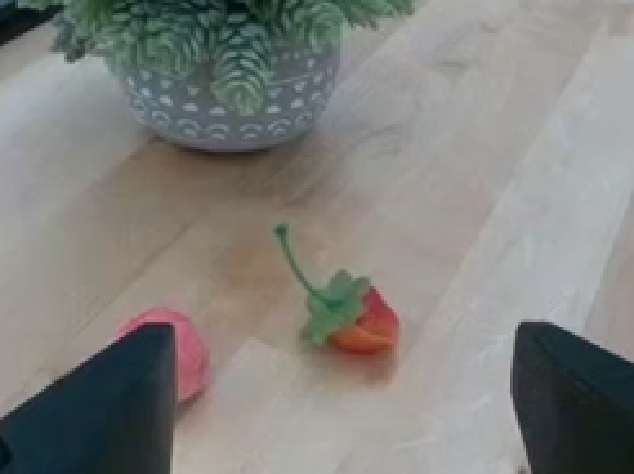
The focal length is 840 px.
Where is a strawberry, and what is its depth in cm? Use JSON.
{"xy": [354, 325], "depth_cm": 25.6}
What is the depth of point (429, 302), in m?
0.284
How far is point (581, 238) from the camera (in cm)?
31.5
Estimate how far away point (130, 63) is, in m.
0.291
